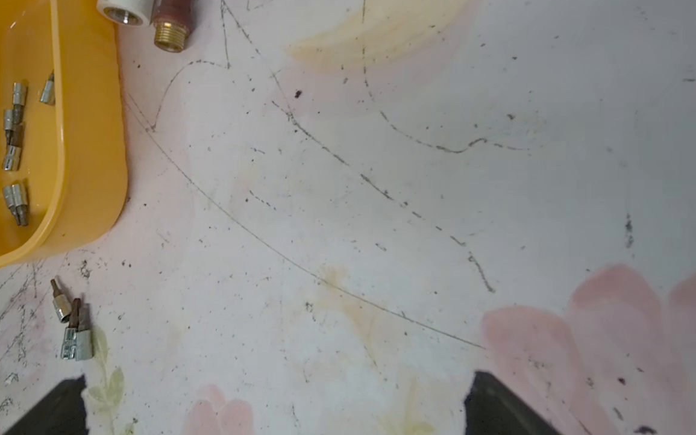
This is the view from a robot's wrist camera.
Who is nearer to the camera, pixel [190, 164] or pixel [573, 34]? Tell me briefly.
Pixel [573, 34] sits closer.
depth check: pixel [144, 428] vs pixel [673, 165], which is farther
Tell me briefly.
The more distant is pixel [144, 428].
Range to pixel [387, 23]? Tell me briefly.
It's roughly 227 millimetres from the lens.
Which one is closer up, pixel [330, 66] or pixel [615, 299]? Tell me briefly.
Pixel [615, 299] is nearer the lens.
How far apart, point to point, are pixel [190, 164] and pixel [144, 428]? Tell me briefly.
Just about 161 millimetres.
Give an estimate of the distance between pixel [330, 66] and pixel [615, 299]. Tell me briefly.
Just about 168 millimetres.
